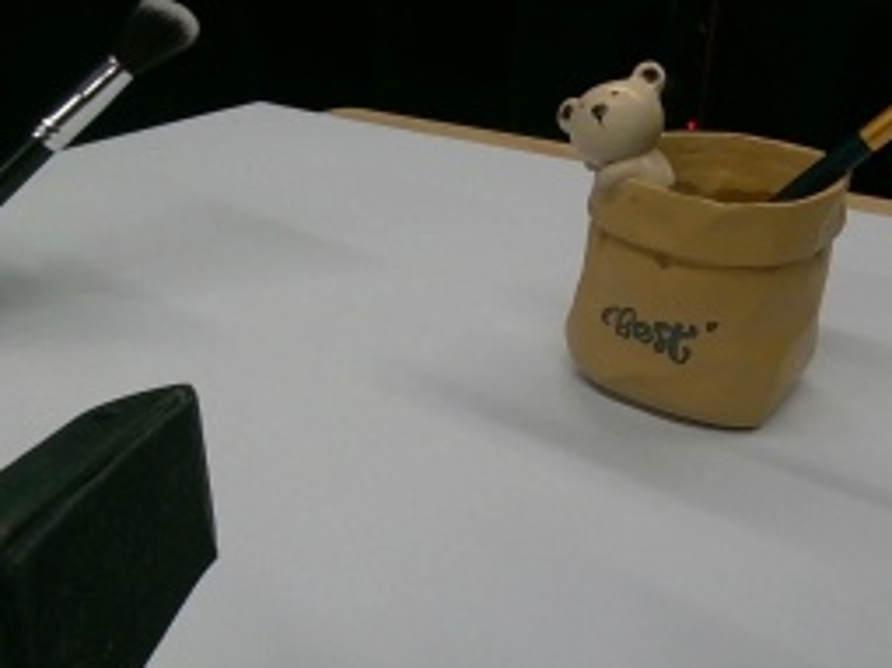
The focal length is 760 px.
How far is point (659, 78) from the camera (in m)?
0.223
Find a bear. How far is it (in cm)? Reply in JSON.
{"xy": [610, 120], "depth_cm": 21.7}
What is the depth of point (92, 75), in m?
0.311
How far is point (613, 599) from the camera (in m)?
0.189
